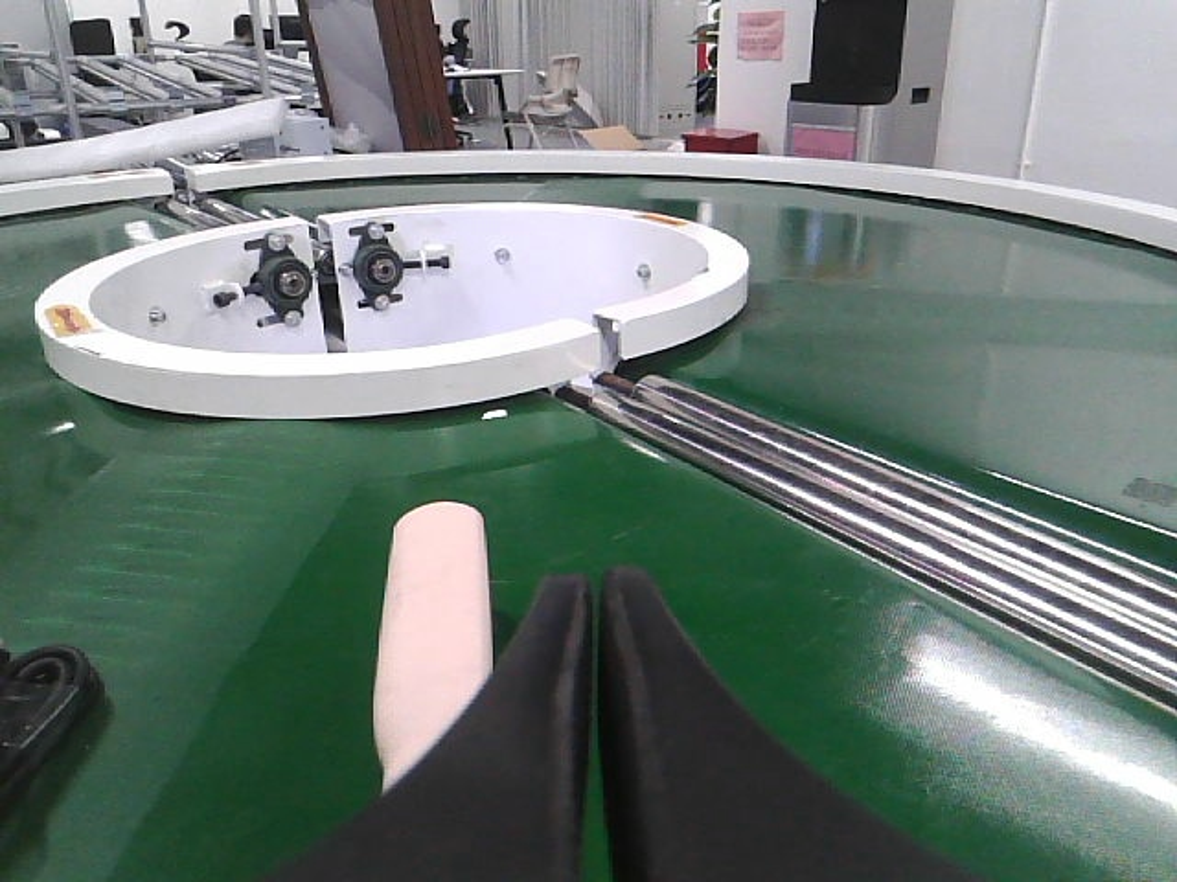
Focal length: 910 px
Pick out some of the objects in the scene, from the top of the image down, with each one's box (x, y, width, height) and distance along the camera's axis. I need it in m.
1. black plastic object: [349, 222, 56, 89], 1.094 m
2. black plastic object: [243, 233, 70, 94], 1.016 m
3. silver metal rod: [585, 384, 592, 323], 0.384 m
4. pale pink cylindrical object: [373, 502, 120, 288], 0.296 m
5. black plastic object: [0, 647, 103, 165], 0.340 m

